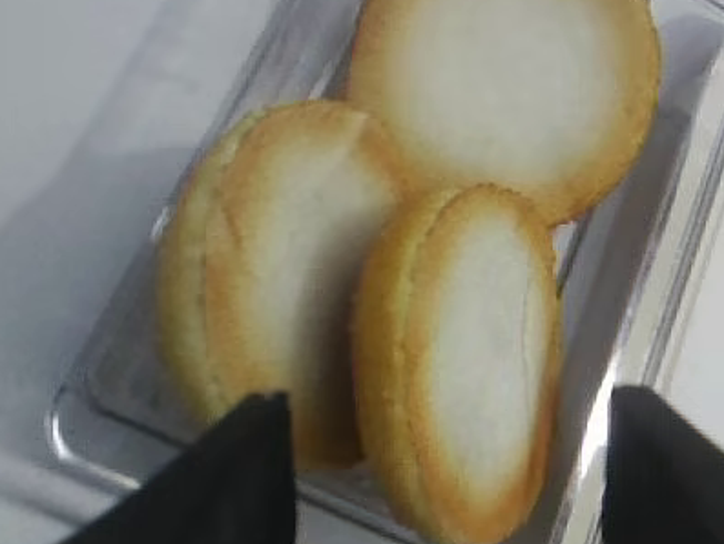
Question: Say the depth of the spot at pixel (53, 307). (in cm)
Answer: 25.4

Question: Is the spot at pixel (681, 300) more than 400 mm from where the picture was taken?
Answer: no

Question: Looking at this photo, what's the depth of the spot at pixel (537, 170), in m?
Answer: 0.263

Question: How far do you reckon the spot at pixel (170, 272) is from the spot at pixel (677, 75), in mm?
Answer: 209

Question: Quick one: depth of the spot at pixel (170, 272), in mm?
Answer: 195

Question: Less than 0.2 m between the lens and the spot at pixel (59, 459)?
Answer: no

